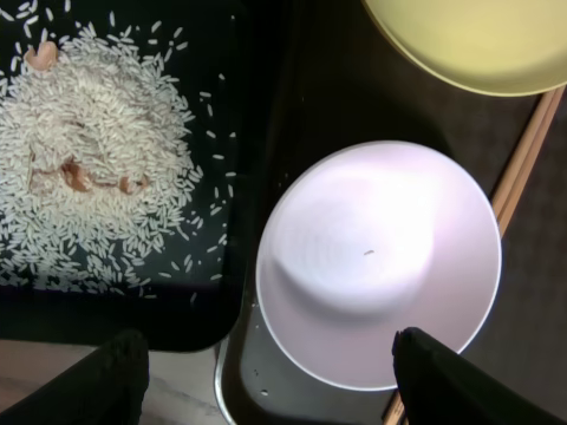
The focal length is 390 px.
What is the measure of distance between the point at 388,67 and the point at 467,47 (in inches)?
1.86

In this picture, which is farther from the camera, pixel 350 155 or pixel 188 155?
pixel 188 155

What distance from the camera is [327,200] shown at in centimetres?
21.5

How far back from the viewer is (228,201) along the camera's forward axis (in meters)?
0.211

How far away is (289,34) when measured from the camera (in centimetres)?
20.5

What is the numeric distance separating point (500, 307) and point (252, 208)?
6.79 inches

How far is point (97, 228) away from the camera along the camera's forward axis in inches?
7.84

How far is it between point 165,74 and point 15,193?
9.8 centimetres

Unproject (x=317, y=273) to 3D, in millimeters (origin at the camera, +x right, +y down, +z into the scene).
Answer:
(19, 35, 222)

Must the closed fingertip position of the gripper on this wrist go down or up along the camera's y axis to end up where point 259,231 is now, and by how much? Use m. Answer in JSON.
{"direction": "up", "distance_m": 0.023}

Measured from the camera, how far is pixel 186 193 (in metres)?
0.206

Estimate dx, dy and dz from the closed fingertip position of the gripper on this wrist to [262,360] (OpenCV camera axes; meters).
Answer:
(-0.008, 0.054, 0.131)

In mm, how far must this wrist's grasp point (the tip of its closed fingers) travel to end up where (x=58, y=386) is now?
46

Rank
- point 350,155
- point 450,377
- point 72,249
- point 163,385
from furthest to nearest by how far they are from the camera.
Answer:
1. point 163,385
2. point 72,249
3. point 350,155
4. point 450,377

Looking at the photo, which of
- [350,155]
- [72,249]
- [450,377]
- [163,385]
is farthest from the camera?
[163,385]

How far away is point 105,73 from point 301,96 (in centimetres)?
10.2

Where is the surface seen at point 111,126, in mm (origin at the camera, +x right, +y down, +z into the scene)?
(-87, -43, 190)

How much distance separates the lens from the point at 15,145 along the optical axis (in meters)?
0.186

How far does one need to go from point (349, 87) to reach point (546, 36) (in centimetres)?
12.0

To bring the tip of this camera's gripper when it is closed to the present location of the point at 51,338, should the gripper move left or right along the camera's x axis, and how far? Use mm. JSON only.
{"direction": "left", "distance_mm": 100}

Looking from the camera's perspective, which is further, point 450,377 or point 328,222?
point 328,222

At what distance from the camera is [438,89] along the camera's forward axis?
0.222 meters

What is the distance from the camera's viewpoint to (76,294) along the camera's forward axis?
0.203 m

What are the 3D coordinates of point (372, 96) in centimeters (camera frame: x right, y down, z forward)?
(5.0, -6.5, 21.6)

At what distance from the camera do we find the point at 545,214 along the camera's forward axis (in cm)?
24.4

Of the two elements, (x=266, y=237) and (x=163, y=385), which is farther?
(x=163, y=385)

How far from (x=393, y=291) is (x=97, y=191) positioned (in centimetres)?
17.6
